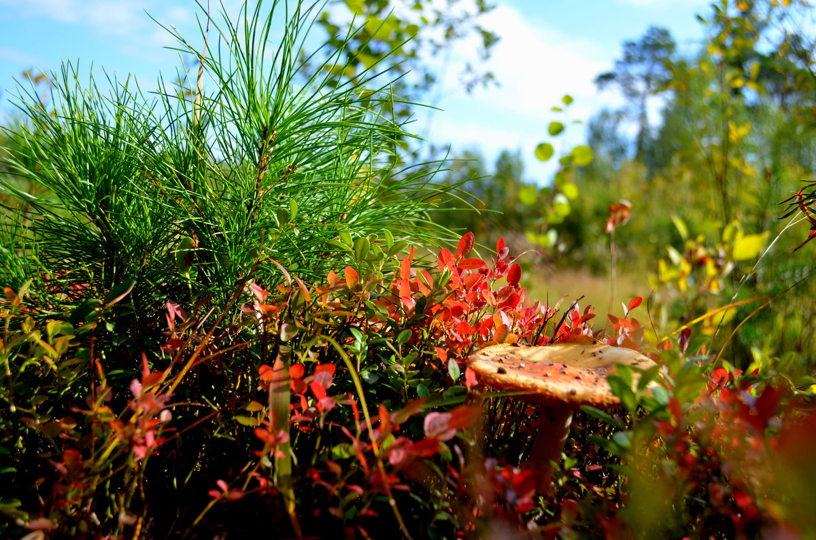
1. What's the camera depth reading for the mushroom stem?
379 millimetres.
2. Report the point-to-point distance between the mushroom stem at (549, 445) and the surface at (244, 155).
275 millimetres.
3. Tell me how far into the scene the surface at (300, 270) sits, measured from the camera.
429 millimetres.
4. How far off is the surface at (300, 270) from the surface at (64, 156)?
172 millimetres.
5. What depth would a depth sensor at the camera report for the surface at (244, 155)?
430 millimetres.
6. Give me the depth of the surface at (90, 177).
427 millimetres.
